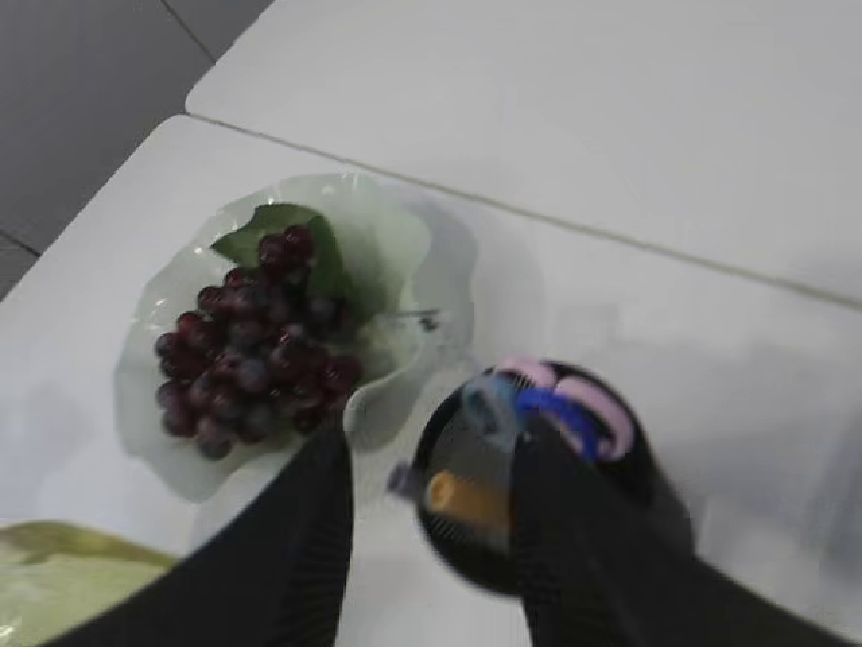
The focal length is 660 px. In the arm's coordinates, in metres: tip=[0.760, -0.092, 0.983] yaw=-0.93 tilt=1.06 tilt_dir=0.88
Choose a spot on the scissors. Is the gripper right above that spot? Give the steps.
Scissors: at (566, 406)
Where the gripper would land: (610, 605)
Error right in the image ≈ 0.013 m, ignoring height (the point only appears left of the landing spot because of the viewpoint)
Error up in the image ≈ 0.039 m
Image right, in the arm's axes = (cos(yaw), sin(yaw)) = (cos(-0.93), sin(-0.93)) = (0.598, -0.802)
Image up, in the arm's axes = (-sin(yaw), cos(yaw)) = (0.802, 0.598)
Move = error right × image right + error up × image up = 0.013 × (0.598, -0.802) + 0.039 × (0.802, 0.598) = (0.039, 0.013) m
Goal = tip + move = (0.760, -0.092) + (0.039, 0.013) = (0.799, -0.079) m
Distance to move = √(0.039² + 0.013²) = 0.041 m
Lined up (within 0.02 m)? 0.041 ≥ 0.02, so no
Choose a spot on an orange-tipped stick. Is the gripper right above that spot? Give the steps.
Orange-tipped stick: at (465, 498)
Where the gripper would land: (610, 605)
Error right in the image ≈ -0.023 m
Error up in the image ≈ 0.016 m
Image right, in the arm's axes = (cos(yaw), sin(yaw)) = (cos(-0.93), sin(-0.93)) = (0.598, -0.802)
Image up, in the arm's axes = (-sin(yaw), cos(yaw)) = (0.802, 0.598)
Move = error right × image right + error up × image up = -0.023 × (0.598, -0.802) + 0.016 × (0.802, 0.598) = (-0.001, 0.028) m
Goal = tip + move = (0.760, -0.092) + (-0.001, 0.028) = (0.759, -0.064) m
Distance to move = √((-0.001)² + 0.028²) = 0.028 m
Lined up (within 0.02 m)? 0.028 ≥ 0.02, so no
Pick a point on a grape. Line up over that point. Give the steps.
Grape: at (257, 356)
Where the gripper would land: (610, 605)
Error right in the image ≈ -0.159 m
Error up in the image ≈ 0.128 m
Image right, in the arm's axes = (cos(yaw), sin(yaw)) = (cos(-0.93), sin(-0.93)) = (0.598, -0.802)
Image up, in the arm's axes = (-sin(yaw), cos(yaw)) = (0.802, 0.598)
Move = error right × image right + error up × image up = -0.159 × (0.598, -0.802) + 0.128 × (0.802, 0.598) = (0.008, 0.204) m
Goal = tip + move = (0.760, -0.092) + (0.008, 0.204) = (0.768, 0.112) m
Distance to move = √(0.008² + 0.204²) = 0.204 m
Lined up already (within 0.02 m)? 0.204 ≥ 0.02, so no
